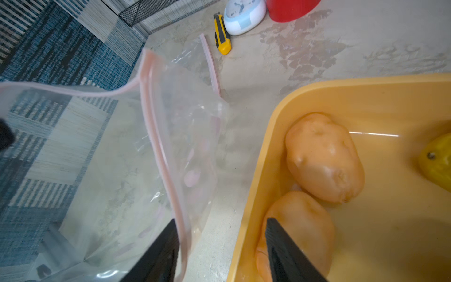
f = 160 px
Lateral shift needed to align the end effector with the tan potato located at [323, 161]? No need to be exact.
4 inches to the right

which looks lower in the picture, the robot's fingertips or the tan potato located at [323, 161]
the robot's fingertips

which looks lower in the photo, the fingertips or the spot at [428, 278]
the spot at [428, 278]

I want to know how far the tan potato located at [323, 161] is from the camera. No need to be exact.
approximately 6 inches

